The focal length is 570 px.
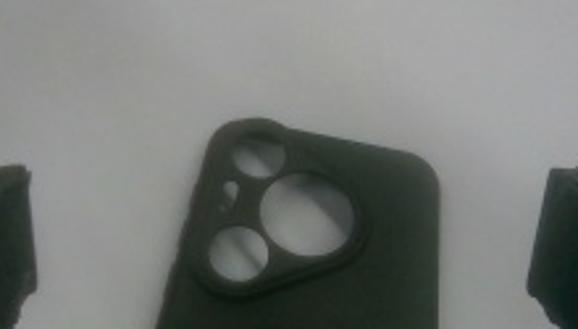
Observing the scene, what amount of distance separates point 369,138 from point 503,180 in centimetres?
4.8

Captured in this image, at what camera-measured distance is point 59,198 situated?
18.2 centimetres

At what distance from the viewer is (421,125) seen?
21.8cm

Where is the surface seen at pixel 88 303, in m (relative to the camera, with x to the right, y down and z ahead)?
(-0.060, 0.041, 0.165)

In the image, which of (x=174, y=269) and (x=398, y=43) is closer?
(x=174, y=269)

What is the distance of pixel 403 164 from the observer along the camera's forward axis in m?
0.19

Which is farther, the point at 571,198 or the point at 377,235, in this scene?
the point at 377,235

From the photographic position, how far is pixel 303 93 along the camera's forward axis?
219 millimetres

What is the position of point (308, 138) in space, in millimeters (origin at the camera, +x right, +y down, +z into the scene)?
(6, -9, 195)

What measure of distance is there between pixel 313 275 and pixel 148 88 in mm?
96

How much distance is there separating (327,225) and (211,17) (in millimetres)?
105

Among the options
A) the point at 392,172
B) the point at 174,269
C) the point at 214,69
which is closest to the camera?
the point at 174,269

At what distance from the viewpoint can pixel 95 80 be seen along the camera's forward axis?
20.9 centimetres

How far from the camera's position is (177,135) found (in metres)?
0.20

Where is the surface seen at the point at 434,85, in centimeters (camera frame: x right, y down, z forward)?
(5.6, -3.1, 23.0)

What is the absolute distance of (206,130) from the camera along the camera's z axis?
0.669ft

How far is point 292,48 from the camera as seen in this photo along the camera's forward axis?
23.1 cm

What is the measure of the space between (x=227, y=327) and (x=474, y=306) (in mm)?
78

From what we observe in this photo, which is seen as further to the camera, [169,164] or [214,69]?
[214,69]

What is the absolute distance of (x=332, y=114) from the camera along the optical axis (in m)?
0.21

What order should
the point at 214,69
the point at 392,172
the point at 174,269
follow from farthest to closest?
the point at 214,69 > the point at 392,172 > the point at 174,269

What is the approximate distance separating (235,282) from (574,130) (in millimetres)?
145

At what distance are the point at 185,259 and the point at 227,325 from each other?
23 millimetres
